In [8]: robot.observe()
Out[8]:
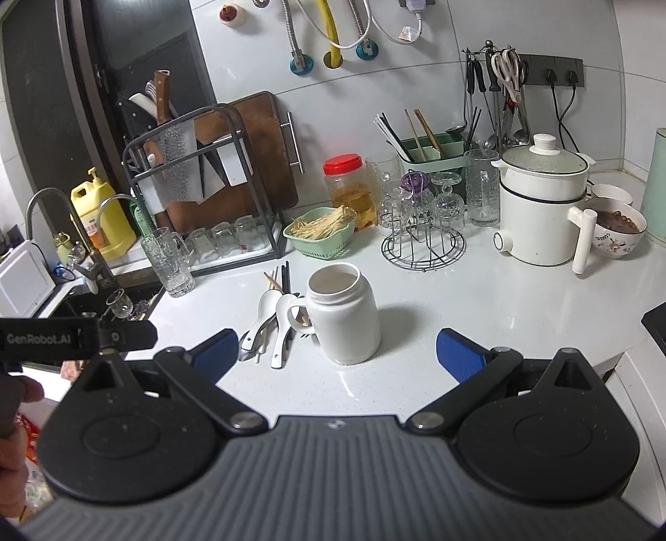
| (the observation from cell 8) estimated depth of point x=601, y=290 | 0.376 metres. |
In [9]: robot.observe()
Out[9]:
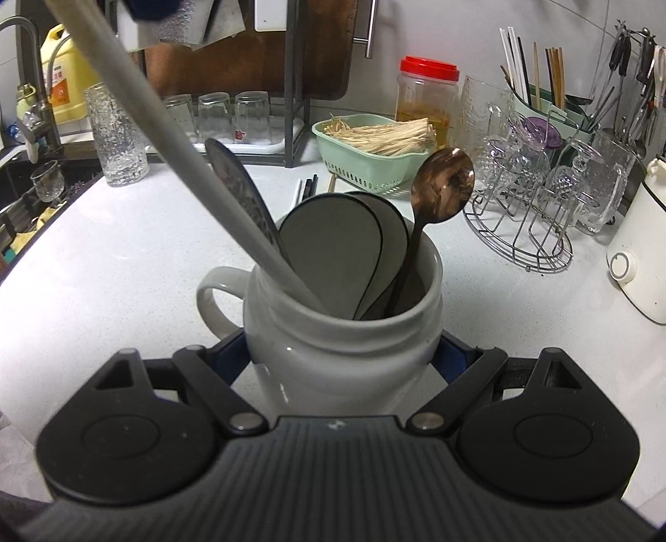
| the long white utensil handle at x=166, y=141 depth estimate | 0.050 metres. |
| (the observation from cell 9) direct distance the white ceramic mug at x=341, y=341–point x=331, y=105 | 0.516 metres. |
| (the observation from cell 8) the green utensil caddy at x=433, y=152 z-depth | 0.658 metres. |
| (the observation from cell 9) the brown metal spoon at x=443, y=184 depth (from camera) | 0.102 metres. |
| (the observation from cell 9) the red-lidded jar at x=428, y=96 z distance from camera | 0.394 metres. |
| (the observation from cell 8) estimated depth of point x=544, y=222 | 0.421 metres. |
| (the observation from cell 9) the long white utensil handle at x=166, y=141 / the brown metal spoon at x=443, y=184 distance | 0.087 metres. |
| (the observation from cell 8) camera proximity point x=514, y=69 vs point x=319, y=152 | Point x=514, y=69. |
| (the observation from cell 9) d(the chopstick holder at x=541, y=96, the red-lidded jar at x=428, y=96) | 0.214 metres. |
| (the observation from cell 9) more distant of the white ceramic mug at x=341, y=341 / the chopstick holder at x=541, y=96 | The chopstick holder. |
